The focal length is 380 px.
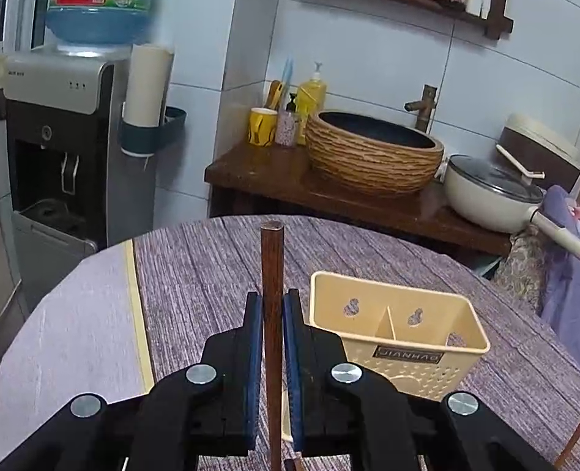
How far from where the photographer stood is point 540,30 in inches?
36.54

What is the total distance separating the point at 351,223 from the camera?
34.37 inches

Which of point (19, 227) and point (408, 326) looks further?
point (19, 227)

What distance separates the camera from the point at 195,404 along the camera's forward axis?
7.0 cm

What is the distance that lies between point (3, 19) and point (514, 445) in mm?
1070

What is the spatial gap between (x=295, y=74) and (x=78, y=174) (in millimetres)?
776

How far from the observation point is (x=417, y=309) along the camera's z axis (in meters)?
0.310

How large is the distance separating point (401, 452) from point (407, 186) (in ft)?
2.909

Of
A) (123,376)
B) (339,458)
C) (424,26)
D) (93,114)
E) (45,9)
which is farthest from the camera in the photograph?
(424,26)

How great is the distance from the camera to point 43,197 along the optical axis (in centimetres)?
81.5

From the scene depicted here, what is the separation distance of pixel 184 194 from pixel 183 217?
7.2 cm

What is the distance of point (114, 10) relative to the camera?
618 mm

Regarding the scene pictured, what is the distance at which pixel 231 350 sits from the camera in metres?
0.088

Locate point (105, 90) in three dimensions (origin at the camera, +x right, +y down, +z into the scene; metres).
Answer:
(-0.359, -0.279, 0.629)

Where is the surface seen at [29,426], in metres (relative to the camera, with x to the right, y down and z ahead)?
(-0.230, 0.179, 0.246)

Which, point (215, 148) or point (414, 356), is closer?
point (414, 356)

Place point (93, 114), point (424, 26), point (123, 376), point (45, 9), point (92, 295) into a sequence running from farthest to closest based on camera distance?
point (424, 26), point (45, 9), point (93, 114), point (92, 295), point (123, 376)

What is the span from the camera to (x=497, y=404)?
1.252 ft

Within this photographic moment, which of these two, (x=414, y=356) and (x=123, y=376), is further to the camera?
(x=123, y=376)

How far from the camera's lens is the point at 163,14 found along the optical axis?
0.781 meters

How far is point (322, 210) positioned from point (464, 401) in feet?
2.641

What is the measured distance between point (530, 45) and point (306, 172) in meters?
0.910

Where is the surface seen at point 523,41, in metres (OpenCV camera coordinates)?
(0.805, -0.631, 0.965)
